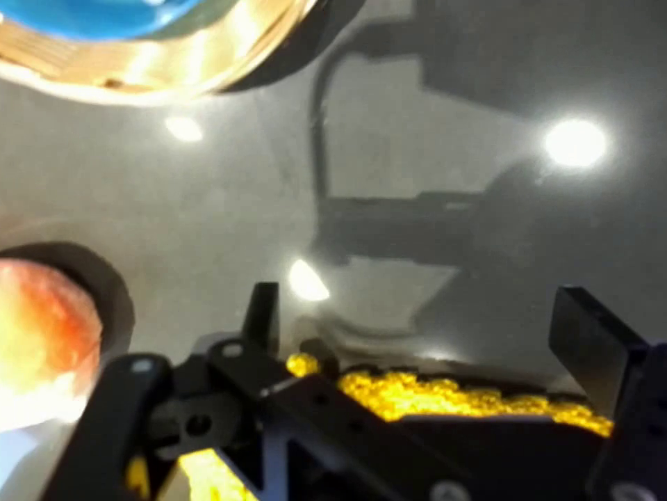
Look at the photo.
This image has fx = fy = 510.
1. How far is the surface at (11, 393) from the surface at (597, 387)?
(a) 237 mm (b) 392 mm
a
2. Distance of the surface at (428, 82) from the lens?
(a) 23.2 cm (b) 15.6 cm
a
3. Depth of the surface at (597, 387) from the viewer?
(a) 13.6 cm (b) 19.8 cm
a
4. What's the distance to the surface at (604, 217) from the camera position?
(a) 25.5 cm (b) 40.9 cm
a
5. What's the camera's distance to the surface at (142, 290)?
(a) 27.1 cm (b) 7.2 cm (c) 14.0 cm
a
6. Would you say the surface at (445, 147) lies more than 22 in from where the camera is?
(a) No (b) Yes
a
